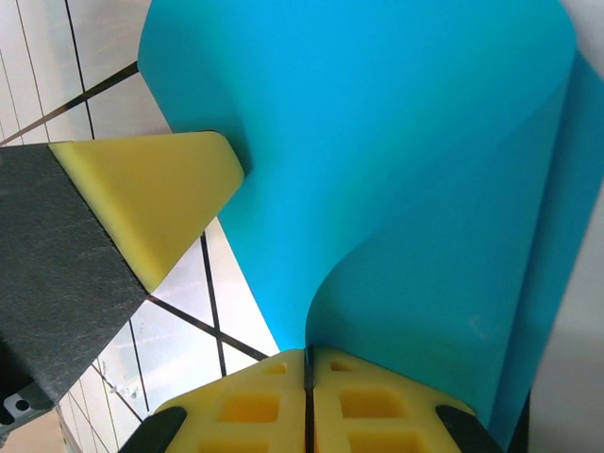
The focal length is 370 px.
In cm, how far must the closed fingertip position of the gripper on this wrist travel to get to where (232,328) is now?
4.5

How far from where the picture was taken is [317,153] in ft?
0.273

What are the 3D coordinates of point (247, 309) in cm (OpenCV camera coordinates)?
(-1.7, 2.5, 12.0)

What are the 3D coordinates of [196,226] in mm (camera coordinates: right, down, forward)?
(-24, -1, 87)

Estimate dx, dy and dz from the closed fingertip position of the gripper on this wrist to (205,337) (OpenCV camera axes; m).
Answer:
(-0.040, 0.008, 0.054)

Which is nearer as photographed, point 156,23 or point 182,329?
point 156,23

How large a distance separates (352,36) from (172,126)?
80 mm

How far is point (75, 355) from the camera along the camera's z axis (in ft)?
0.258

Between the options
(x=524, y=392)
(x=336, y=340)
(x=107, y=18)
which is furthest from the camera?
(x=107, y=18)

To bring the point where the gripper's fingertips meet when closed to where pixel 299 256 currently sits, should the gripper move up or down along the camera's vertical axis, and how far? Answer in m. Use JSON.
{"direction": "up", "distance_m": 0.028}

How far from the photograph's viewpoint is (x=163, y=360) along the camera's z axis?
0.614 feet

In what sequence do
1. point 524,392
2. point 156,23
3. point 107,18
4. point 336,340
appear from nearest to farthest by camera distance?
point 524,392
point 336,340
point 156,23
point 107,18

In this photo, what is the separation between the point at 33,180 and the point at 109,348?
0.754 feet

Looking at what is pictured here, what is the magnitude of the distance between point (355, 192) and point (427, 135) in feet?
0.063

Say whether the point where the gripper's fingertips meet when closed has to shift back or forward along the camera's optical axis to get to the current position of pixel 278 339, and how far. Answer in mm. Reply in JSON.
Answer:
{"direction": "forward", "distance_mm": 18}

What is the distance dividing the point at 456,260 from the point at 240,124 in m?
0.067

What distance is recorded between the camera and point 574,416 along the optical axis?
58 millimetres

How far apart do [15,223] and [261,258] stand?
2.28 inches

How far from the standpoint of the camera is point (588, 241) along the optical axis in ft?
0.170

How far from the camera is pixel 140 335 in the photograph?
206 mm

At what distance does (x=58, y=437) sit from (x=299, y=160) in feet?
2.460

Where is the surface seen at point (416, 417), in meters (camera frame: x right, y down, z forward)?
(0.019, 0.030, 0.060)

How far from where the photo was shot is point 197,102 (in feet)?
0.373

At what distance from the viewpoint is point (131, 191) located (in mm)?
77

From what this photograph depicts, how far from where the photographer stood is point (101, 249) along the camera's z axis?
2.97 inches

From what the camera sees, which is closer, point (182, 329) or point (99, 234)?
point (99, 234)

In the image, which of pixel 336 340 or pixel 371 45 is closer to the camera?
pixel 371 45
